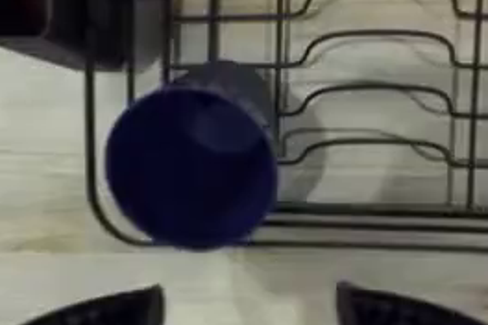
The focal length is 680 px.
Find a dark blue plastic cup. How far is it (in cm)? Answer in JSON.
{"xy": [189, 148], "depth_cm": 37.6}
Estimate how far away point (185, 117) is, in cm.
37.4
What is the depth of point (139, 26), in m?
0.391
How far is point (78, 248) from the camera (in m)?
0.419
